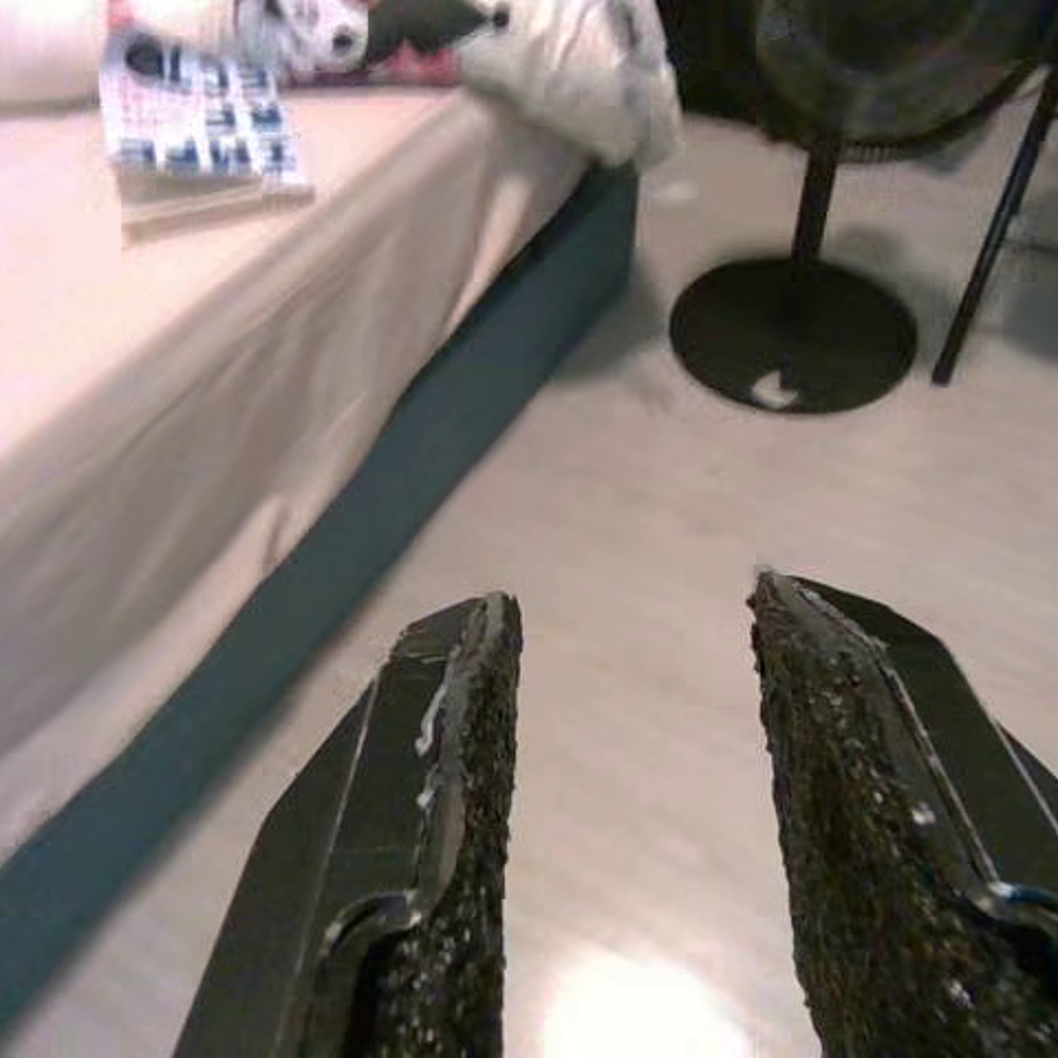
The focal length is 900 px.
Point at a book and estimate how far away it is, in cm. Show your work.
Location: (199, 137)
Edges: (106, 132), (279, 100)
Size in the image = √((279 - 106)² + (132 - 100)²) = 176 px
Actual size ≈ 14.3 cm
Depth = focal length · actual size / size in the image = 900 · 14.3 / 176 = 73.1 cm
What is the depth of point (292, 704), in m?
0.873
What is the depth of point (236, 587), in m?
0.713
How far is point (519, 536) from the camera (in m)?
0.981
